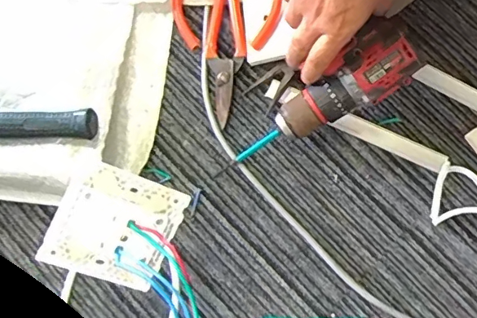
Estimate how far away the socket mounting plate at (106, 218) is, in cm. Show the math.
Edge pixels: (52, 218), (162, 261)
Real span ≈ 8.8 cm
Apparent span = sqrt((162 - 52)^2 + (261 - 218)^2) = 118 px
Focal length ≈ 490 px
Depth = focal length * real span / apparent span = 490 * 8.8 / 118 = 36.5 cm
